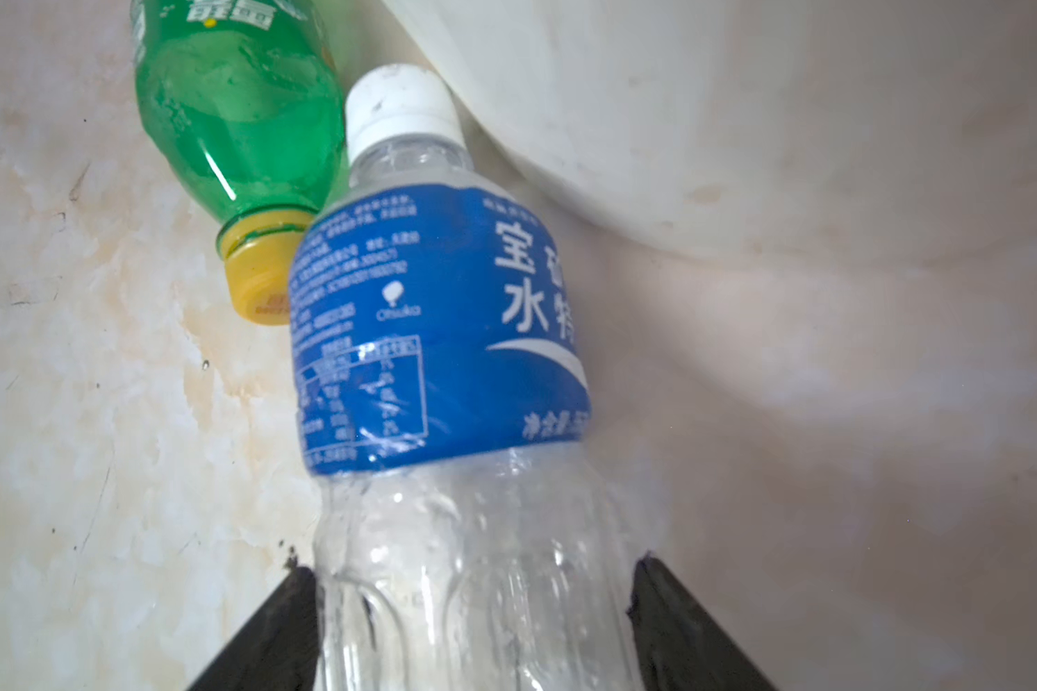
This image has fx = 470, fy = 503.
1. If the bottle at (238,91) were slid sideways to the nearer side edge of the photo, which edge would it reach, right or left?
left
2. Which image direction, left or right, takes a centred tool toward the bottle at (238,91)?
left
